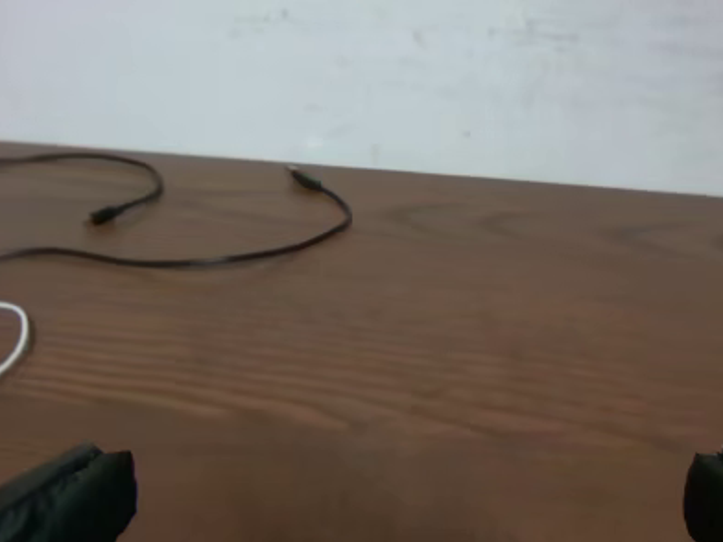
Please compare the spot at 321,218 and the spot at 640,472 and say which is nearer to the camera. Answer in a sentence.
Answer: Between the spot at 321,218 and the spot at 640,472, the one closer to the camera is the spot at 640,472.
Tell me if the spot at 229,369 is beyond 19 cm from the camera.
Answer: yes
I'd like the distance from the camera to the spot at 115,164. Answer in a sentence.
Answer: From the viewpoint of this photo, the spot at 115,164 is 60.7 cm away.
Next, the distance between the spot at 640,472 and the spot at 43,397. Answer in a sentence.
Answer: As the crow flies, the spot at 640,472 to the spot at 43,397 is 31.9 cm.
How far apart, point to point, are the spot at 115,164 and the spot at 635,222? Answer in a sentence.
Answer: Between the spot at 115,164 and the spot at 635,222, the distance is 49.9 cm.
